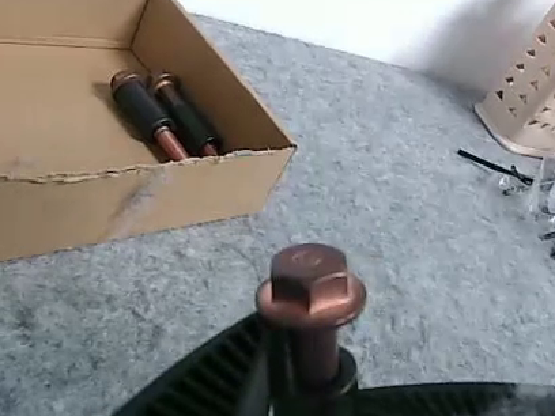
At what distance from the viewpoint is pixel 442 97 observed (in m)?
0.60

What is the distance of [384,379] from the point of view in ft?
0.96

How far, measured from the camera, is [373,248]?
1.209 ft

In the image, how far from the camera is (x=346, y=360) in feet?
0.39

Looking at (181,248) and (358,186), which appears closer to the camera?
(181,248)

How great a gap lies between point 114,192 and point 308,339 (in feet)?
0.56

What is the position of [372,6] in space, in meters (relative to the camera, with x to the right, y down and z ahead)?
(0.085, -0.180, 0.548)

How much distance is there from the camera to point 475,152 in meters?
0.54

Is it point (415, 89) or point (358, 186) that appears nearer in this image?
point (358, 186)

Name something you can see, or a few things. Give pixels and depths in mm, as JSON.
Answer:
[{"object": "bolt", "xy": [313, 287], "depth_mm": 105}]

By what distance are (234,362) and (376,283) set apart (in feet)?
0.80

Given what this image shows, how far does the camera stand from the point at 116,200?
262 mm

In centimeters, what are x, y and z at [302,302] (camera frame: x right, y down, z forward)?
(0.4, 1.6, 10.6)

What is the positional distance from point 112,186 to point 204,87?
12.6cm

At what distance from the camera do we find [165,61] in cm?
38.4

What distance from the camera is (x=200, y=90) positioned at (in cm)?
36.4

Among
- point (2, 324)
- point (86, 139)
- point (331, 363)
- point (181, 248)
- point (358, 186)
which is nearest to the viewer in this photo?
point (331, 363)

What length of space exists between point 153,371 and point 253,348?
14.5cm
